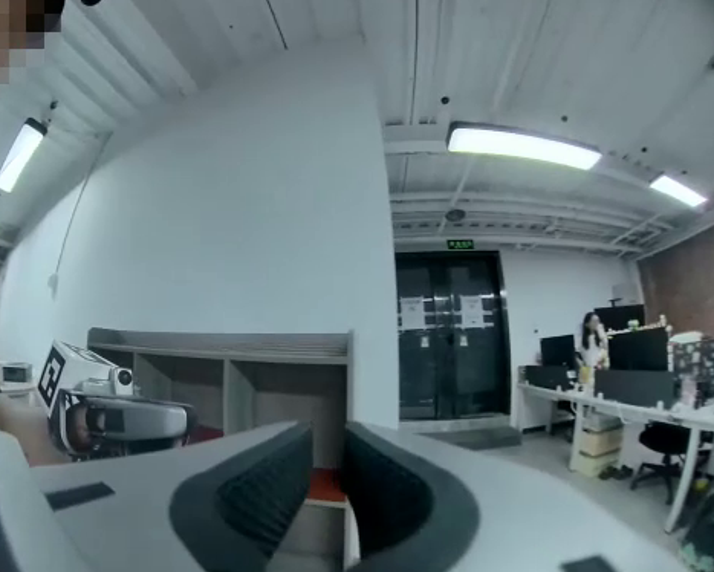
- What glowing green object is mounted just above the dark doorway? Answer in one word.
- Sign
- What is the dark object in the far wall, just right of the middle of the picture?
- A double door
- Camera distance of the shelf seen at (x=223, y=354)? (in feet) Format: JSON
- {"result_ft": 1.3}
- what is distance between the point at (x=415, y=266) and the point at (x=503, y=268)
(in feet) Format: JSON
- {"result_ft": 4.5}
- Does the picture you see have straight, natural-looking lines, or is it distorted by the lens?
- It is distorted by a wide-angle lens, so straight lines look bent, especially toward the edges.
